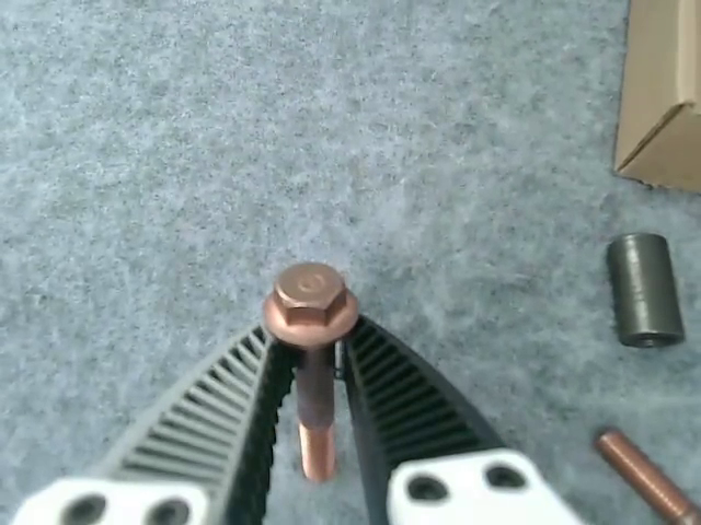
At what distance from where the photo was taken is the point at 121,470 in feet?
0.257

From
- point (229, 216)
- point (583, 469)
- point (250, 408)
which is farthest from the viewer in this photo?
point (229, 216)

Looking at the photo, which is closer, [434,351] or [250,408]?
[250,408]

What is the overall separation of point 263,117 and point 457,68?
0.085 meters

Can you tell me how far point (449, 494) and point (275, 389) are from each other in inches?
1.77

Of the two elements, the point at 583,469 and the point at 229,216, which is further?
the point at 229,216

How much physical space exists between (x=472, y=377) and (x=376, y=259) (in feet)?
0.173

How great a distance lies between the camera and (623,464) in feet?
0.484

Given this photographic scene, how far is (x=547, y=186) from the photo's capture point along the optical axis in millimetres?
189

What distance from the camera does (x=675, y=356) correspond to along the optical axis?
0.164 meters

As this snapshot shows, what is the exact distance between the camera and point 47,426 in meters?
0.162

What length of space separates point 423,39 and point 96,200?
153 mm

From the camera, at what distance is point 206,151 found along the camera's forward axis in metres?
0.200

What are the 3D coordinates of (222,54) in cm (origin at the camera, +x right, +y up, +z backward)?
(-5.6, 9.3, -21.9)

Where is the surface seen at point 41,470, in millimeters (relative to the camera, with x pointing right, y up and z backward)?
(-98, -66, -157)

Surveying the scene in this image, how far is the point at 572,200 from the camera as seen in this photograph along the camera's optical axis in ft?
0.612

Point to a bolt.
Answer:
(311, 302)

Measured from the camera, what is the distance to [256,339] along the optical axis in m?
0.110
